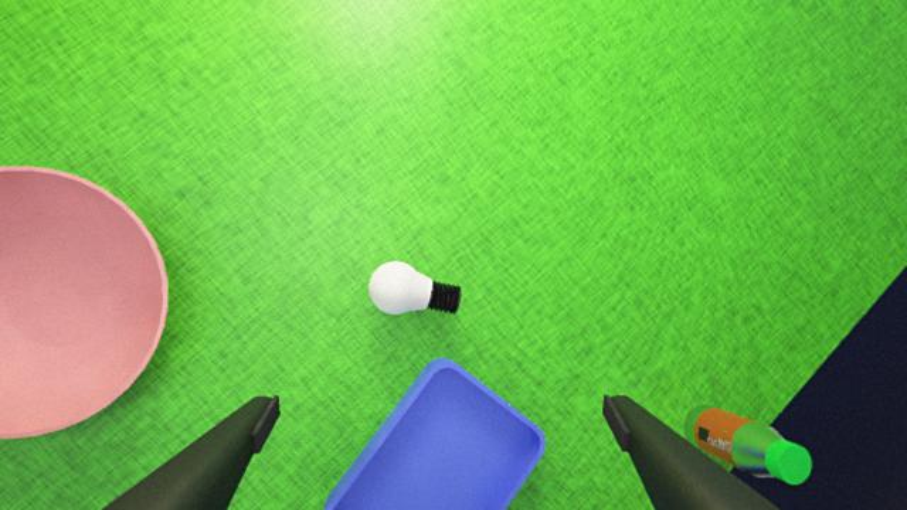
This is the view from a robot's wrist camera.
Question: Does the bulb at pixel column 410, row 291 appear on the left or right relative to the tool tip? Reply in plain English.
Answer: Measured against the claw, the bulb at pixel column 410, row 291 lies left.

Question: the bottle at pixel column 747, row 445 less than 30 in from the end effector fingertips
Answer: yes

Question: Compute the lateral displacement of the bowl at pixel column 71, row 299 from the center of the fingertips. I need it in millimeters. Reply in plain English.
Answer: Centering the tool tip on the bowl at pixel column 71, row 299 calls for a sideways translation of 289 mm left.

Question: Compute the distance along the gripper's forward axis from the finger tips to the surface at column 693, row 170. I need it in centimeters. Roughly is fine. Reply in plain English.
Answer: In the pointing direction, the distance still to close between the jaws and the surface at column 693, row 170 is 37 cm.

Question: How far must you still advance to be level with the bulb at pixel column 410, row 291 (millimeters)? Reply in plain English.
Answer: The along-axis distance from the fingertips to the bulb at pixel column 410, row 291 works out to 245 mm.

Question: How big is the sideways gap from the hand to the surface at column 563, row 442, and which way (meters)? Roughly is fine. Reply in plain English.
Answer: The off-center distance of the surface at column 563, row 442 from the gripper centerline is 0.11 m right.

